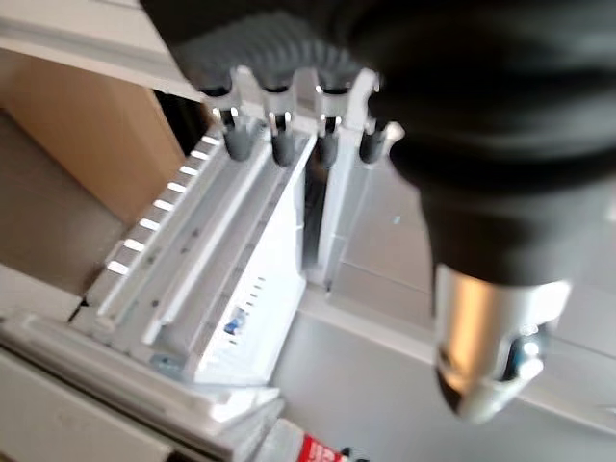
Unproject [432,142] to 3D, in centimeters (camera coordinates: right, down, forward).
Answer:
(2.2, -2.0, 5.7)

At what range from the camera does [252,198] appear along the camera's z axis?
1.074 ft

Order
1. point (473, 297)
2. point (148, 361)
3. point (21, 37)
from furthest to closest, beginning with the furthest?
point (21, 37) → point (148, 361) → point (473, 297)

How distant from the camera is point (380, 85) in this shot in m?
0.064

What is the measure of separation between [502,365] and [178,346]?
0.781 ft

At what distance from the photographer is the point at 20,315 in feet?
0.763

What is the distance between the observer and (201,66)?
0.281 feet

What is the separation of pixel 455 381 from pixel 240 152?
0.141 m

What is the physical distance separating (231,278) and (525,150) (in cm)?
25.7

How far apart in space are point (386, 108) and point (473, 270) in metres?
0.038

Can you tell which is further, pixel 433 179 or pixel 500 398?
pixel 500 398

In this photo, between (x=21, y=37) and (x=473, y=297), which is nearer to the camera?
(x=473, y=297)

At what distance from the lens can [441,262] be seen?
0.230 feet

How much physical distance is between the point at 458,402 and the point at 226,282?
8.62 inches

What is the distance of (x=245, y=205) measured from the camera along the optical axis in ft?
1.060

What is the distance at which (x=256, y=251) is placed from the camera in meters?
0.294

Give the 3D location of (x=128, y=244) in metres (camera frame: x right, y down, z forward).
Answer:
(-0.188, -0.003, 0.307)

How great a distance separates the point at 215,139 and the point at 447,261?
369 mm

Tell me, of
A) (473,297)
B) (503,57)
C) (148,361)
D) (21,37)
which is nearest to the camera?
(503,57)

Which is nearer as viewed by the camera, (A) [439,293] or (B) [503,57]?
(B) [503,57]

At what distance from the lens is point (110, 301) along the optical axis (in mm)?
265

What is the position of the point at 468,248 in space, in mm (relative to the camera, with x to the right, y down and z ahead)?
(31, 0, 61)

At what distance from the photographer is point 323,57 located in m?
0.072
